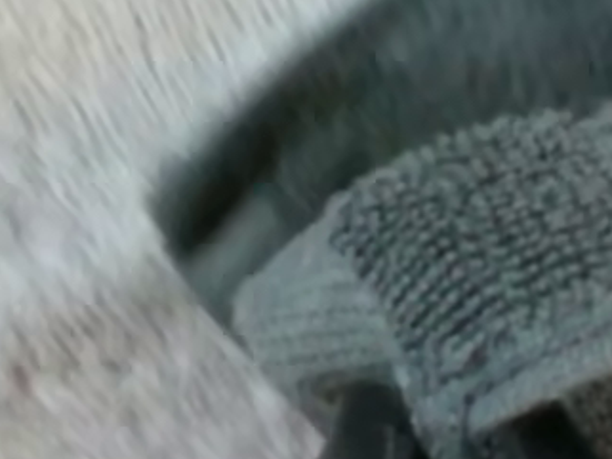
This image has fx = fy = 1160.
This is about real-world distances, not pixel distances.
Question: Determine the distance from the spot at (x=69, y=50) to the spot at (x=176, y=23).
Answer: 1.8 cm

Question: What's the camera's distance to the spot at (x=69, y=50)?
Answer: 19.7 cm

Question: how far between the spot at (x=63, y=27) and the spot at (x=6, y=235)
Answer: 3.6 cm

